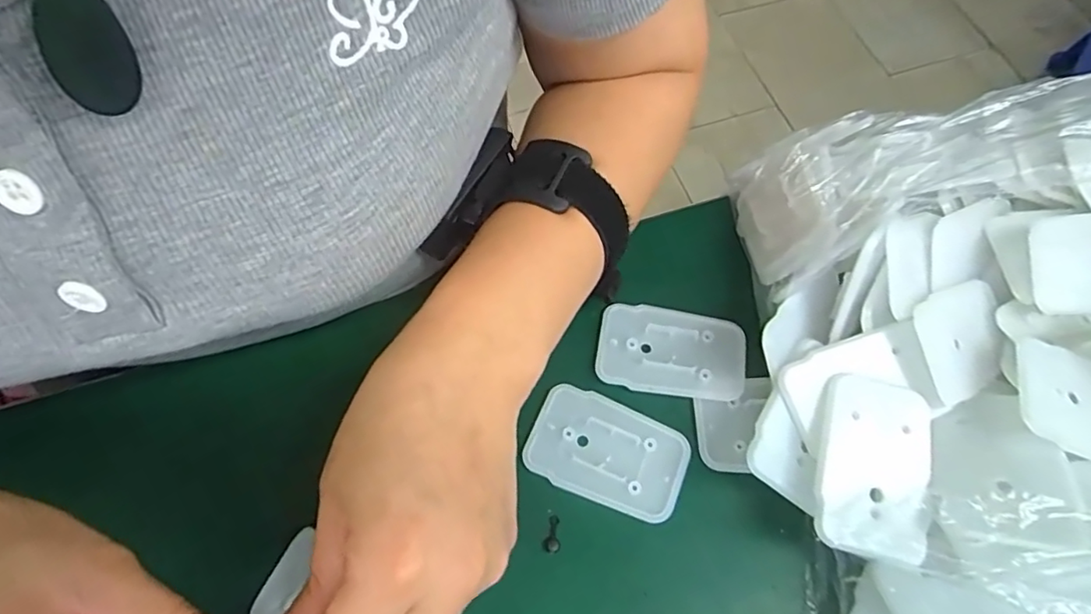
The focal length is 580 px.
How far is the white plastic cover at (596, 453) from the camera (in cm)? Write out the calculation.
Opposite edges: (534, 423), (683, 482)
True span ≈ 7.2 cm
Span in the image = √((683 - 534)² + (482 - 423)²) = 160 px
Depth = focal length · true span / span in the image = 580 · 7.2 / 160 = 26.1 cm
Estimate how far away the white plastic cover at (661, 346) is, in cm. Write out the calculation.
Opposite edges: (597, 342), (746, 360)
True span ≈ 7.2 cm
Span in the image = √((746 - 597)² + (360 - 342)²) = 150 px
Depth = focal length · true span / span in the image = 580 · 7.2 / 150 = 27.8 cm
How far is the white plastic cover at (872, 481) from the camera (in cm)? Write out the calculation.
Opposite edges: (879, 380), (868, 557)
True span ≈ 6.9 cm
Span in the image = √((879 - 868)² + (557 - 380)²) = 177 px
Depth = focal length · true span / span in the image = 580 · 6.9 / 177 = 22.6 cm
